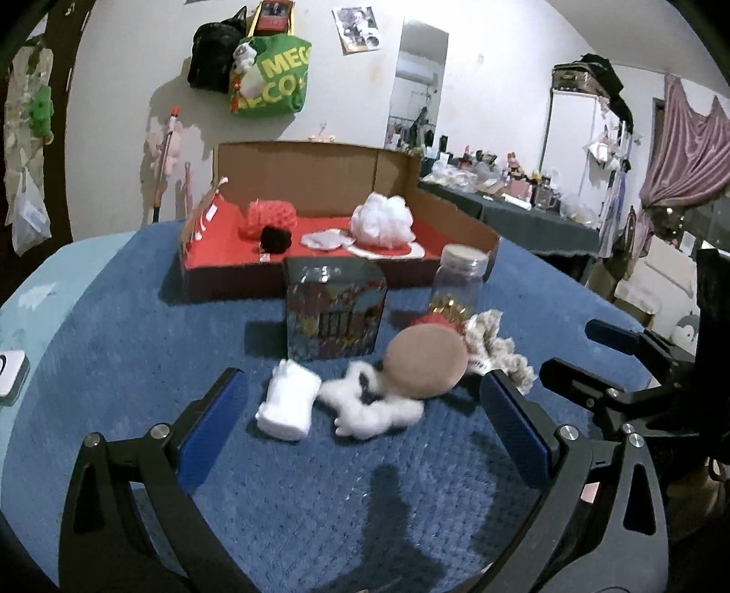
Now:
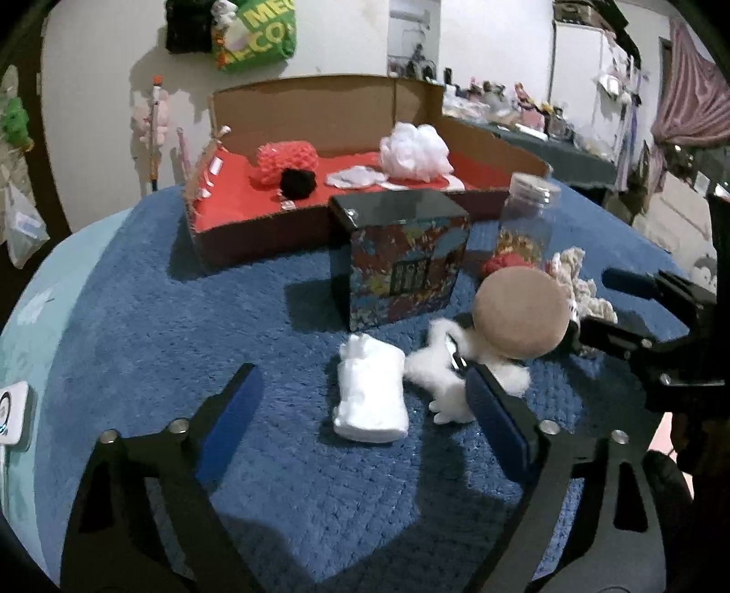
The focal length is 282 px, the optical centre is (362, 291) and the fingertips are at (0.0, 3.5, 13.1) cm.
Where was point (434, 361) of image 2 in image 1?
[343, 389]
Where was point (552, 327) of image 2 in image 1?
[444, 375]
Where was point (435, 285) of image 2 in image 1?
[358, 334]
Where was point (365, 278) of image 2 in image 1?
[298, 321]
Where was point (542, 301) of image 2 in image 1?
[440, 353]
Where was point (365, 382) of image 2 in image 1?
[283, 393]
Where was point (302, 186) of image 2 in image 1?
[278, 243]
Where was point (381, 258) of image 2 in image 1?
[310, 307]
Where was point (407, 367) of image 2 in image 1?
[321, 390]
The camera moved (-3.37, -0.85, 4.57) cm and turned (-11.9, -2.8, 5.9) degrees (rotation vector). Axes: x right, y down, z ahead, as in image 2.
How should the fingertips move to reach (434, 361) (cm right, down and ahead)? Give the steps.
In image 1: (343, 389)
Lens distortion: small
Corrected for the turn = (343, 389) rotated by (11.9, 2.8, -5.9) degrees = (364, 328)
Disparity in x = 364 - 434 = -70 px
Pixels from centre = 364 - 362 = 2 px
Depth = (focal length × move right - pixels from centre × move ahead) / disparity = (282 × (-3.37) - 2 × 4.57) / (-70) = (-950.34 - 9.14) / (-70) = -959.48 / (-70) = 13.7 cm
Right of the camera ≈ 3.7 cm
Down from the camera ≈ 3.5 cm
From the fingertips = (right, down, depth) - fingertips = (3.7, 3.5, 13.7) - (0.0, 3.5, 13.1) = (3.7, 0.0, 0.6) cm
If I closed now, would that point be between the fingertips? maybe
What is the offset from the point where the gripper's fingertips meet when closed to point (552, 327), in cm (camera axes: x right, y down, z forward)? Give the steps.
In image 1: (444, 375)
Lens distortion: too large to triangulate
Depth ≈ 11.7 cm
Right of the camera ≈ 9.5 cm
Down from the camera ≈ 1.8 cm
From the fingertips = (right, down, depth) - fingertips = (9.5, 1.8, 11.7) - (0.0, 3.5, 13.1) = (9.5, -1.7, -1.4) cm
If I closed now, would that point be between the fingertips? no
